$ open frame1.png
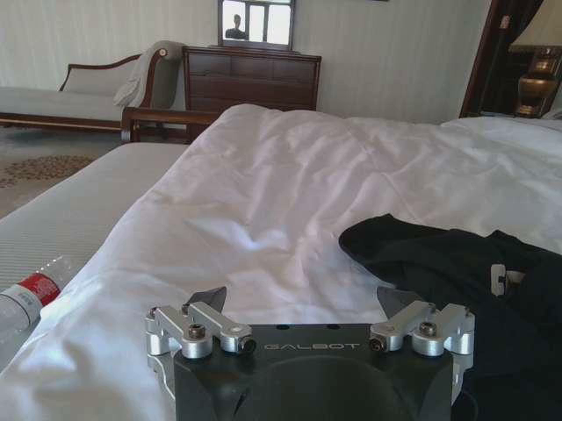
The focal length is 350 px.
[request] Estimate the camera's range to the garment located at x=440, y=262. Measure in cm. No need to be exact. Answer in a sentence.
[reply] I'd say 36 centimeters.
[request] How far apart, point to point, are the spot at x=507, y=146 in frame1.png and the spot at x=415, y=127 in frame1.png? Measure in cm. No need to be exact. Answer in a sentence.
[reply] They're about 38 centimeters apart.
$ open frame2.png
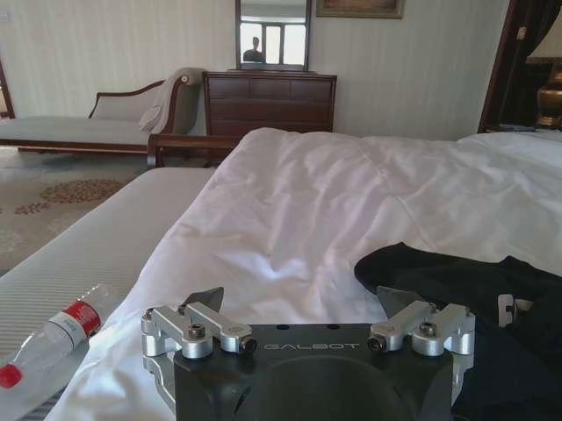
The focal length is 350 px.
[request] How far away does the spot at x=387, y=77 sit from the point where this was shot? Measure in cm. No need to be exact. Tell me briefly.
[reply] 339 centimeters.
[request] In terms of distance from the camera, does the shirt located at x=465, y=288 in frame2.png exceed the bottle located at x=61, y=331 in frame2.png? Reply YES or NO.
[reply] NO
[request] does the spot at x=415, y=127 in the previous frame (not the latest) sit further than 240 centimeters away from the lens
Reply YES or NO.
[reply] NO
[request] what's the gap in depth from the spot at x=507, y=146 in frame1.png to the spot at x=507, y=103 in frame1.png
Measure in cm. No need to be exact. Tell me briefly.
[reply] Estimated 209 centimeters.
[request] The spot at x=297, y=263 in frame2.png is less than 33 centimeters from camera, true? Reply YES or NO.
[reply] NO
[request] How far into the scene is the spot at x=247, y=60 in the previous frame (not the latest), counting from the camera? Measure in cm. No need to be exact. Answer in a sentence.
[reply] It's 289 centimeters away.
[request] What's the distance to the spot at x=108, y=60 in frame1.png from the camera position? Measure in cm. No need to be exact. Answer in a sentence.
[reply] Its depth is about 327 centimeters.
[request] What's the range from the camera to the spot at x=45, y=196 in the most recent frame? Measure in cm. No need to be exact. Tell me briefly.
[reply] 248 centimeters or so.
